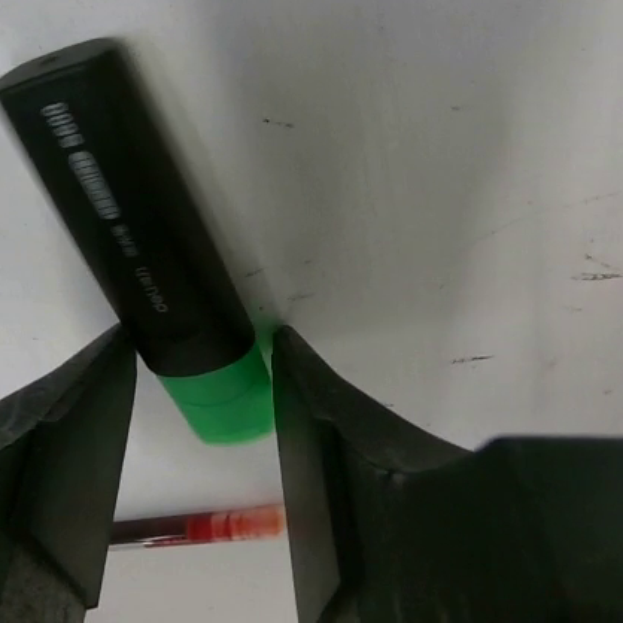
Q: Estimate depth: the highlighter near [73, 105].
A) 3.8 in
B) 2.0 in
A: A
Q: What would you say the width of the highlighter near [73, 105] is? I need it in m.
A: 0.025 m
